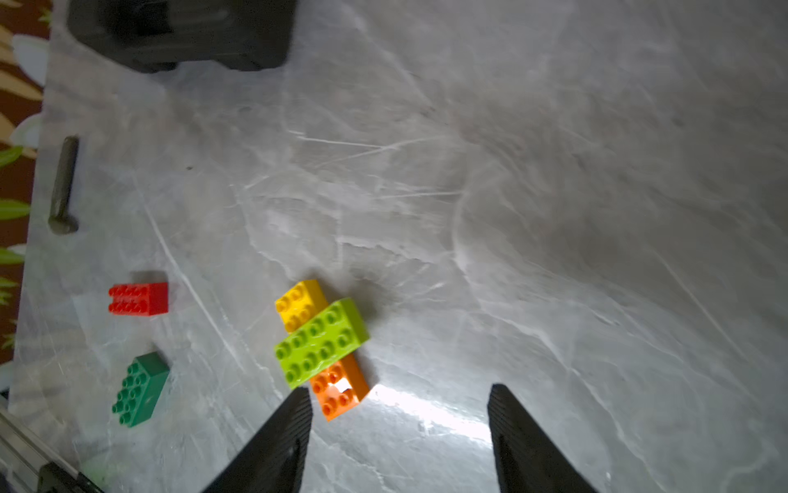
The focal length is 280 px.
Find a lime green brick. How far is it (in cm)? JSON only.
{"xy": [332, 334], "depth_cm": 18.8}
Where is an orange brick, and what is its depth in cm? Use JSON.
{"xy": [343, 377], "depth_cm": 20.4}
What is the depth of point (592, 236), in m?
0.169
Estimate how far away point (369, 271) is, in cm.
22.1
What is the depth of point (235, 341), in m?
0.268
